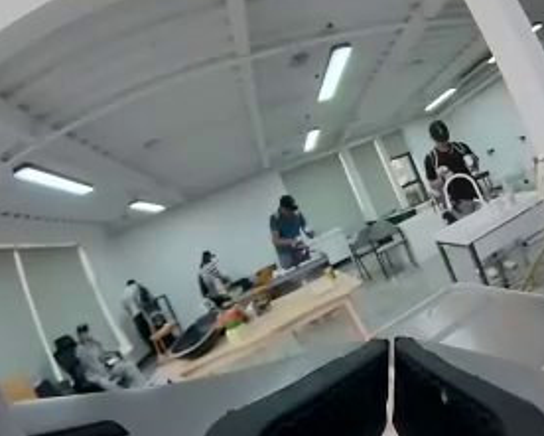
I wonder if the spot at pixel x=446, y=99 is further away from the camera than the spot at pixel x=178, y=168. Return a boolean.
False

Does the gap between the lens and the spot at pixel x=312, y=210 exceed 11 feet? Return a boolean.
True

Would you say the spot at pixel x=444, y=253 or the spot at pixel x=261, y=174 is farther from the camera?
From the camera's viewpoint, the farther of the spot at pixel x=444, y=253 and the spot at pixel x=261, y=174 is the spot at pixel x=261, y=174.

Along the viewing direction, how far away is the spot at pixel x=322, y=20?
The camera is separated from the spot at pixel x=322, y=20 by 8 feet.

